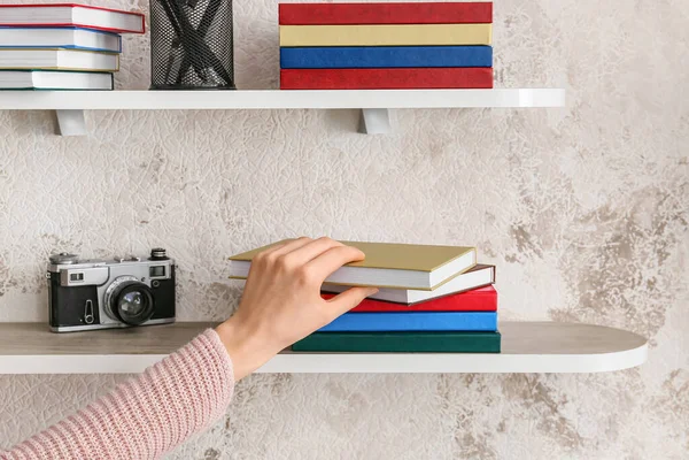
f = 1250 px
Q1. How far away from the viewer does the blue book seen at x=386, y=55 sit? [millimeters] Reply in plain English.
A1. Measured from the camera, the blue book seen at x=386, y=55 is 1272 mm away.

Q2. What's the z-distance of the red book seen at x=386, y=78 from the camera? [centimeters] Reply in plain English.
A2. The distance from the camera to the red book seen at x=386, y=78 is 127.8 cm.

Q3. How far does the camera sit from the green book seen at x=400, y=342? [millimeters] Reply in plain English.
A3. From where the picture was taken, the green book seen at x=400, y=342 is about 1284 mm away.

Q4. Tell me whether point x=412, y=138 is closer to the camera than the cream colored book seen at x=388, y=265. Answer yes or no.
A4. No

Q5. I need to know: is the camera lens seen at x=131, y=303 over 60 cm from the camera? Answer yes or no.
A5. Yes

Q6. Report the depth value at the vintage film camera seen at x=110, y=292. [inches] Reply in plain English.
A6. The vintage film camera seen at x=110, y=292 is at a depth of 54.1 in.

